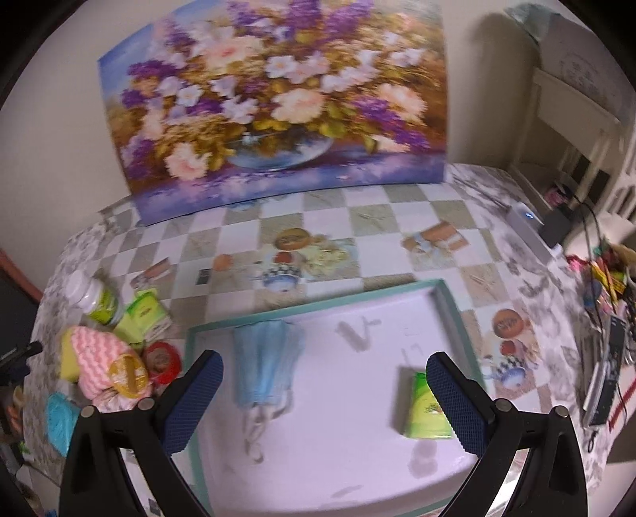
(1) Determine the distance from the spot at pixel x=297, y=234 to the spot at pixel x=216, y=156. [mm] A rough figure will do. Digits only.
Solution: 192
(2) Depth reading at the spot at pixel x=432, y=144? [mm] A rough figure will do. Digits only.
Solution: 329
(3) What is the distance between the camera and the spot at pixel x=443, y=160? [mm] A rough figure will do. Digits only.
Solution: 346
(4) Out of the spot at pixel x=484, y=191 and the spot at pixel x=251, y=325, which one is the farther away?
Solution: spot at pixel x=484, y=191
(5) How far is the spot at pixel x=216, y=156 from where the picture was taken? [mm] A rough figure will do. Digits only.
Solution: 331
